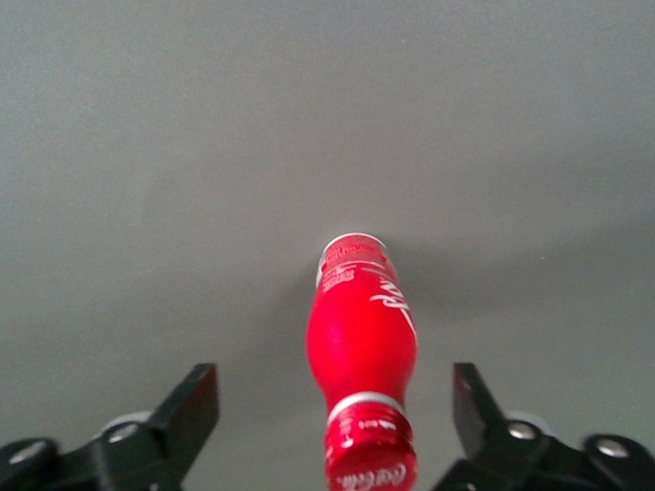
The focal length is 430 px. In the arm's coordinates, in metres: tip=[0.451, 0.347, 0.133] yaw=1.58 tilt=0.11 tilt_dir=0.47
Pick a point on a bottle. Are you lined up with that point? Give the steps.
Bottle: pixel (362, 342)
Spot straight below the gripper: (331, 352)
Error right in the picture ≈ 0.012 m
Error up in the picture ≈ 0.004 m
Picture right, in the arm's axes = (cos(yaw), sin(yaw)) = (cos(1.58), sin(1.58)) = (-0.009, 1.000)
Picture up, in the arm's axes = (-sin(yaw), cos(yaw)) = (-1.000, -0.009)
Move = error right · picture right + error up · picture up = 0.012 · (-0.009, 1.000) + 0.004 · (-1.000, -0.009) = (-0.004, 0.012) m
Target = tip + move = (0.451, 0.347) + (-0.004, 0.012) = (0.447, 0.359) m
Distance to move = √((-0.004)² + 0.012²) = 0.013 m
Lined up (within 0.02 m)? 0.013 < 0.02, so yes
